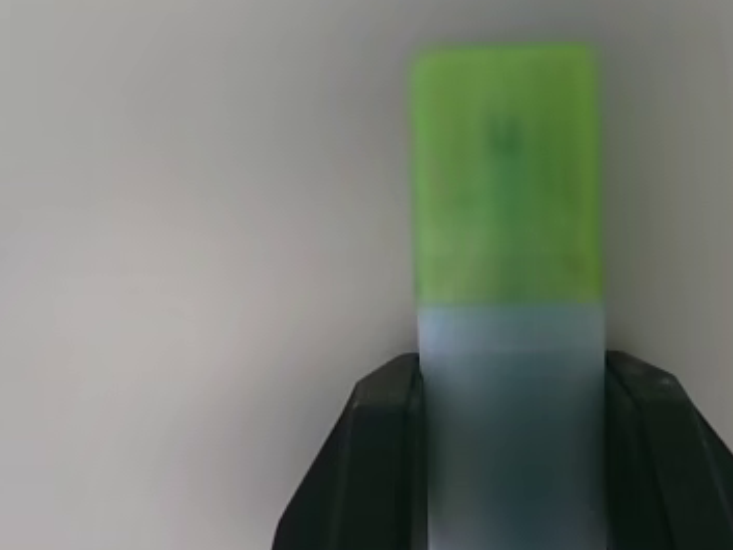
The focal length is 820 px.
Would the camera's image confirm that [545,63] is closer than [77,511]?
Yes

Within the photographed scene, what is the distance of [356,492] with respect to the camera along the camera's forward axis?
0.086 meters

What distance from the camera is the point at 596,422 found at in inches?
4.16

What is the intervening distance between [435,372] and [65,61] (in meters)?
0.077

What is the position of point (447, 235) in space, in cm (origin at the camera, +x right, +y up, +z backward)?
(1.1, 0.5, -10.7)

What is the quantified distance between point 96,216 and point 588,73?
0.253 feet

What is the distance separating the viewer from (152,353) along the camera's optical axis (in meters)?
0.129

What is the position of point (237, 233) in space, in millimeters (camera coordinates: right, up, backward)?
(-19, 6, -126)

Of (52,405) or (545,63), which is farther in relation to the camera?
(52,405)

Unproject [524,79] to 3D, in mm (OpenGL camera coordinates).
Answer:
(20, 25, -104)

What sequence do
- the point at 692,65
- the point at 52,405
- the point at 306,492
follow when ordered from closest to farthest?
the point at 306,492
the point at 692,65
the point at 52,405

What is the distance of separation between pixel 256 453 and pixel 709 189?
7.6cm

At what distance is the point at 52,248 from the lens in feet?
0.439

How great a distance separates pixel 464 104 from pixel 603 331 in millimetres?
35

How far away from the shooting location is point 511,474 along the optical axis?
0.347 feet

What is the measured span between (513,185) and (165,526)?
0.074 meters

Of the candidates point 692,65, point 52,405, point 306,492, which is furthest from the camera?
point 52,405

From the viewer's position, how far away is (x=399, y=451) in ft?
0.304

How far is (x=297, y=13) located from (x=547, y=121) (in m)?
0.043

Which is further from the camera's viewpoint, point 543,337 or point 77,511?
point 77,511

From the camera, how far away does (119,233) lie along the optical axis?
0.131 metres

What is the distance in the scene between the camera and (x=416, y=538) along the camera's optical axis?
8.8 centimetres

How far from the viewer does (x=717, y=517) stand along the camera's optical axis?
3.06 inches
